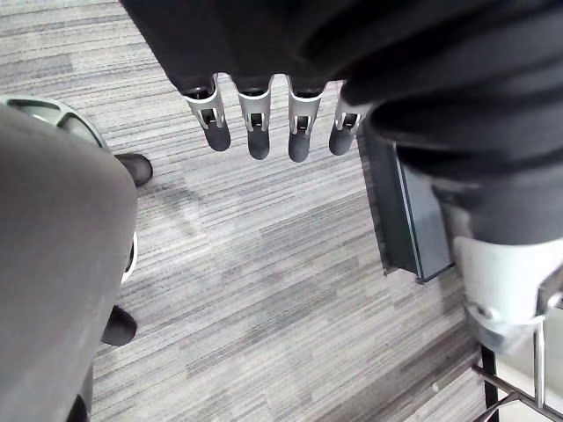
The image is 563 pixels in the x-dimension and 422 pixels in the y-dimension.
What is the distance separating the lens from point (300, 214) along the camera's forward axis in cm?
70.3

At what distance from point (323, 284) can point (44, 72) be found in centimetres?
75.2

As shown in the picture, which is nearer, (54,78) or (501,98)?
(501,98)

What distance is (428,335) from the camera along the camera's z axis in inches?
36.04

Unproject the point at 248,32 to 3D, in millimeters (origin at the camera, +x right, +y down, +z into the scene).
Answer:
(-10, -46, 67)

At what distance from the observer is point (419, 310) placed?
2.918 feet

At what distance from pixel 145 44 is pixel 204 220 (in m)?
0.374

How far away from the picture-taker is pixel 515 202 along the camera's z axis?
6.8 centimetres

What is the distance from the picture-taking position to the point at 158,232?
0.578 m

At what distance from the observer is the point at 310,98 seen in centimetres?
12.2

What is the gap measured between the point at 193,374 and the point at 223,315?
0.149 meters

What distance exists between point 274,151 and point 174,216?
27.9 cm

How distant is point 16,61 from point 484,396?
67.72 inches

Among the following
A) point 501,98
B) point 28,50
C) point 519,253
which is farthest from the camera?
point 28,50

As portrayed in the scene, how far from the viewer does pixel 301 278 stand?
71.8 cm

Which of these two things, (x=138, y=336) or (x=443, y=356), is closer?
(x=138, y=336)

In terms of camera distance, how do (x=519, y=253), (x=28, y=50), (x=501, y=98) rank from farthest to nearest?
(x=28, y=50) > (x=519, y=253) > (x=501, y=98)

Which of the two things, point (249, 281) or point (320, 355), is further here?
point (320, 355)

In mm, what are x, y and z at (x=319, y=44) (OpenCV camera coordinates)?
(7, -42, 65)

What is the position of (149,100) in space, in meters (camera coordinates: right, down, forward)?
(-0.288, -0.244, 0.553)

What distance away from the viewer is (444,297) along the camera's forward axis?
3.052ft

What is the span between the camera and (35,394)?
12.4cm
